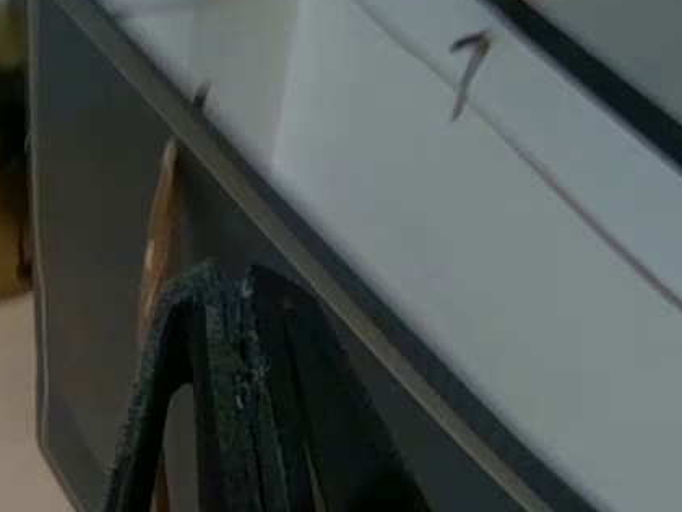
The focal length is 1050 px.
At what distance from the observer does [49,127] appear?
1.060ft

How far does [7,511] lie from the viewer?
427 millimetres

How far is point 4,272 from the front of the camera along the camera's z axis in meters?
0.506

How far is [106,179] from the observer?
298mm

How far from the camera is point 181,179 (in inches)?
10.17

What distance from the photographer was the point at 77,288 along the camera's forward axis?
1.143 feet

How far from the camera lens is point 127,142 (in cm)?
27.9

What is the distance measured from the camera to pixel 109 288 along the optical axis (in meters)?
0.327
